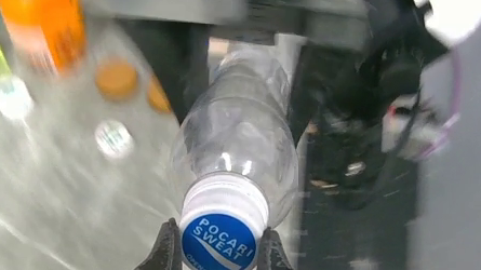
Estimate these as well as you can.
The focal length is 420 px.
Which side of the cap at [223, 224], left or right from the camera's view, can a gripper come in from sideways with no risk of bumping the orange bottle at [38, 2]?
right
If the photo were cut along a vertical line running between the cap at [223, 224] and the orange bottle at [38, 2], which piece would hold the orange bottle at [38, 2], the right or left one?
left
